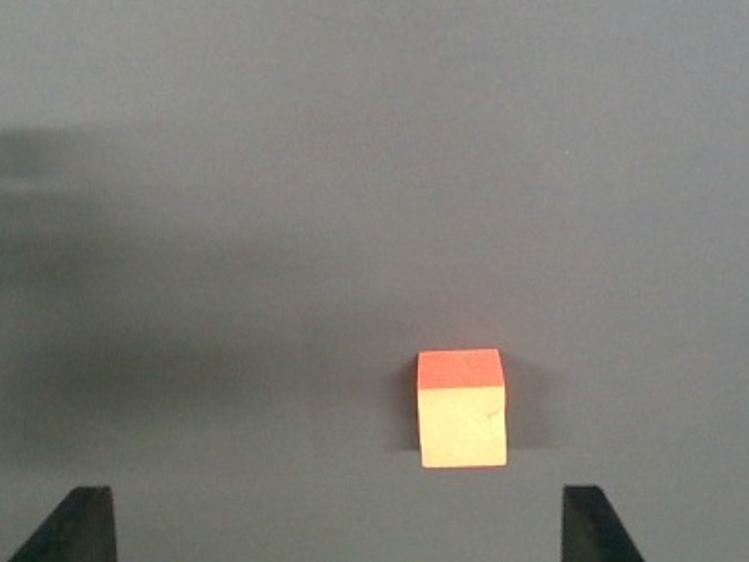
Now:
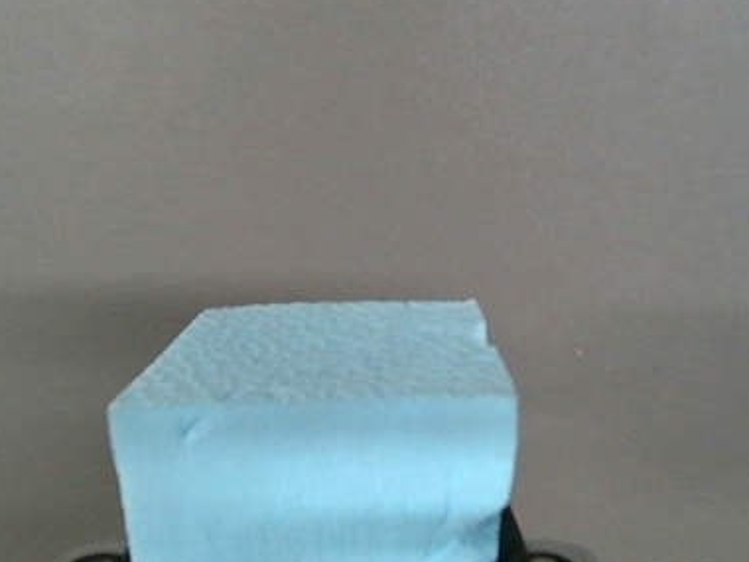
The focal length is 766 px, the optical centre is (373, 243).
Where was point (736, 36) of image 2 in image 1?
out of view
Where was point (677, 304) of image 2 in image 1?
[627, 122]
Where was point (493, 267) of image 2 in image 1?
[515, 101]
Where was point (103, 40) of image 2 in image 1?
out of view
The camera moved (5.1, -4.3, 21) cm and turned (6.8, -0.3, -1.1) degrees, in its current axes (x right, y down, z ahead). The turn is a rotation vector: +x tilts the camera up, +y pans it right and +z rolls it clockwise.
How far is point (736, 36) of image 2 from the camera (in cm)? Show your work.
Match in image 1: out of view, so can't triangulate
Depth ~ 29.9 cm
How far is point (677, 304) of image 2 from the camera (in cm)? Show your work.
Match in image 1: (627, 122)
Lens distortion: small
With the camera's turn undone = (627, 122) rotated by (-6.8, 0.3, 1.1) degrees = (630, 219)
Shift in y = 219 - 304 = -85 px
Pixels from centre = 219 - 243 = -24 px
Depth = (focal length * move down - pixels from centre * move ahead) / shift = (766 * (-4.3) - (-24) * 21) / (-85) = (-3293.8 - (-504)) / (-85) = -2789.8 / (-85) = 32.8 cm
